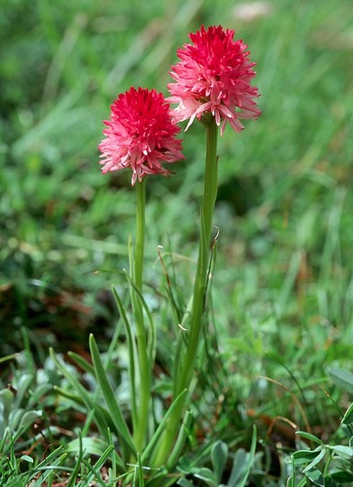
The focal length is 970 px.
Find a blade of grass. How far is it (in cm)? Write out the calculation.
Location: (111, 400)
Edge pixels: (89, 336), (131, 453)
Span in the image = sqrt((131 - 89)**2 + (453 - 336)**2) = 124 px
Real span ~ 4.5 cm
Distance from the camera = focal length * real span / span in the image = 970 * 4.5 / 124 = 35.2 cm
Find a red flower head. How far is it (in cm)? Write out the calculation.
Location: (213, 79)
Edge pixels: (203, 25), (222, 132)
Span in the image = sqrt((222 - 203)**2 + (132 - 25)**2) = 109 px
Real span ~ 3.5 cm
Distance from the camera = focal length * real span / span in the image = 970 * 3.5 / 109 = 31.1 cm
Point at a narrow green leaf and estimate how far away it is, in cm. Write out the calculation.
Location: (130, 354)
Edge pixels: (113, 286), (135, 427)
Span in the image = sqrt((135 - 113)**2 + (427 - 286)**2) = 143 px
Real span ~ 5.2 cm
Distance from the camera = focal length * real span / span in the image = 970 * 5.2 / 143 = 35.3 cm
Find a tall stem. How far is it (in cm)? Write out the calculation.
Location: (197, 293)
Edge pixels: (162, 464), (213, 120)
Span in the image = sqrt((213 - 162)**2 + (464 - 120)**2) = 348 px
Real span ~ 12.3 cm
Distance from the camera = focal length * real span / span in the image = 970 * 12.3 / 348 = 34.3 cm
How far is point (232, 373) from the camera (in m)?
0.42
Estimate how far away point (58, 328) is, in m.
0.45
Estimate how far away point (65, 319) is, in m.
0.45
